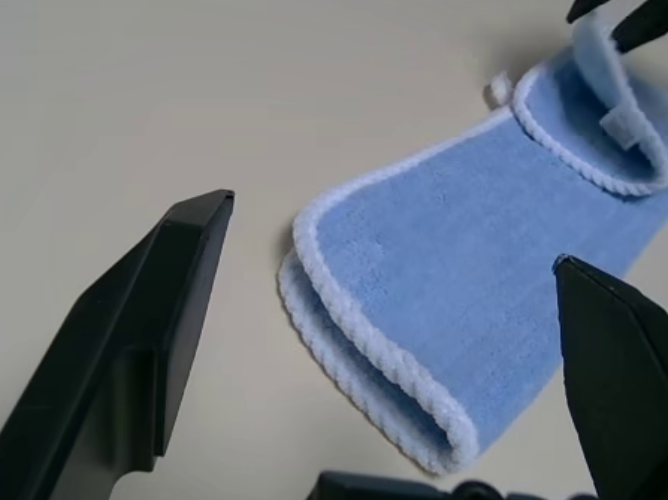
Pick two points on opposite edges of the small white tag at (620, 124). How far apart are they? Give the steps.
Physical span ~ 2.5 cm
Opposite edges: (608, 112), (637, 141)
Span in pixels = sqrt((637 - 608)**2 + (141 - 112)**2) = 41 px
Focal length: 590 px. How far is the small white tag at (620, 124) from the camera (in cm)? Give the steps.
Distance from the camera = focal length * physical span / span in pixels = 590 * 2.5 / 41 = 36.0 cm
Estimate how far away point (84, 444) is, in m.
0.070
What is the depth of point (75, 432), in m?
0.068
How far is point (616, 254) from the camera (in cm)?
30.4
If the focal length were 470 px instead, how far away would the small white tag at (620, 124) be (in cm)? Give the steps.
Distance from the camera = focal length * physical span / span in pixels = 470 * 2.5 / 41 = 28.7 cm
